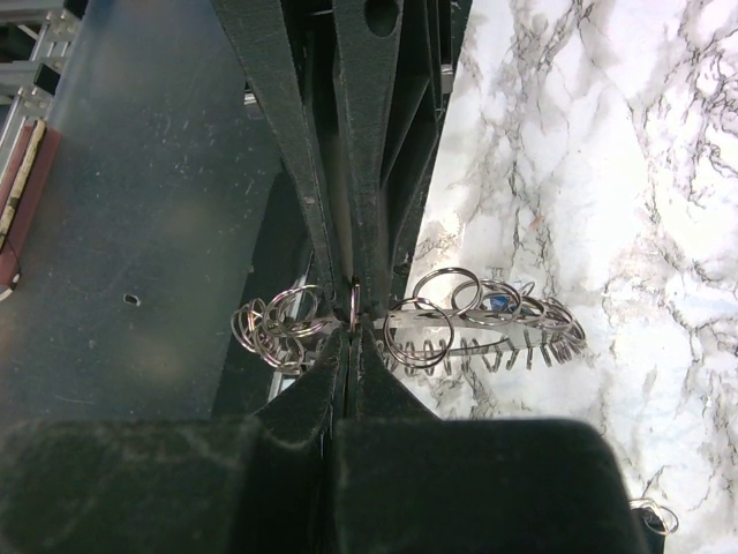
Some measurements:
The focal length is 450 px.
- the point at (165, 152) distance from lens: 50.3 centimeters
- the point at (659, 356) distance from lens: 30.3 centimeters
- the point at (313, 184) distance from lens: 12.4 centimeters
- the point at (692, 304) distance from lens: 30.3 centimeters
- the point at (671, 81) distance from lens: 34.0 centimeters
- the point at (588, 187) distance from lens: 34.3 centimeters
